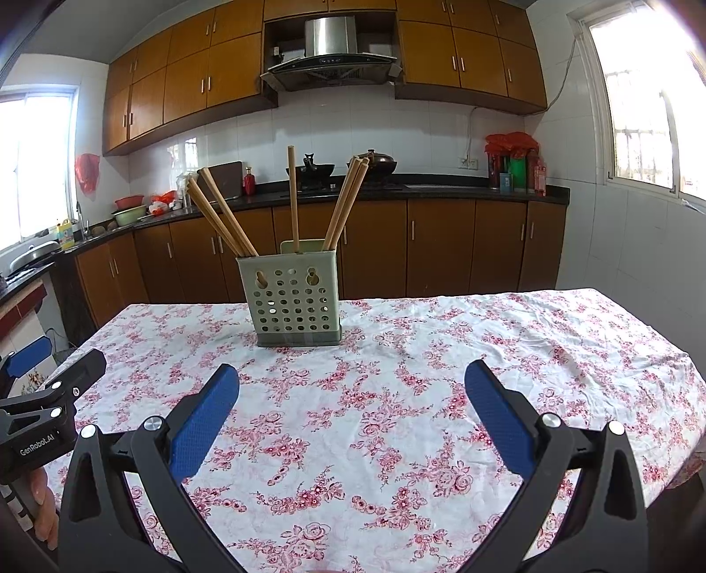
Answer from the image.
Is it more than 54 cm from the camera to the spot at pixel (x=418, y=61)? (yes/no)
yes
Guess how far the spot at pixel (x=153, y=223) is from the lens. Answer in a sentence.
Relative to the camera, the spot at pixel (x=153, y=223) sits at a depth of 140 cm.
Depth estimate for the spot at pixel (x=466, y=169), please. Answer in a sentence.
The estimated depth of the spot at pixel (x=466, y=169) from the camera is 178 cm.
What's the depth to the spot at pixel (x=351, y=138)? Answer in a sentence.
The z-distance from the camera to the spot at pixel (x=351, y=138) is 173 cm.
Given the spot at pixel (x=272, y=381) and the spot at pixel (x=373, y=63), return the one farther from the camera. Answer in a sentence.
Out of the spot at pixel (x=272, y=381) and the spot at pixel (x=373, y=63), the one further from the camera is the spot at pixel (x=373, y=63).
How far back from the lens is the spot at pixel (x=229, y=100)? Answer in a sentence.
The spot at pixel (x=229, y=100) is at a depth of 129 cm.
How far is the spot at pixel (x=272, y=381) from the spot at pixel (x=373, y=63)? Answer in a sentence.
The distance from the spot at pixel (x=272, y=381) to the spot at pixel (x=373, y=63) is 168 cm.
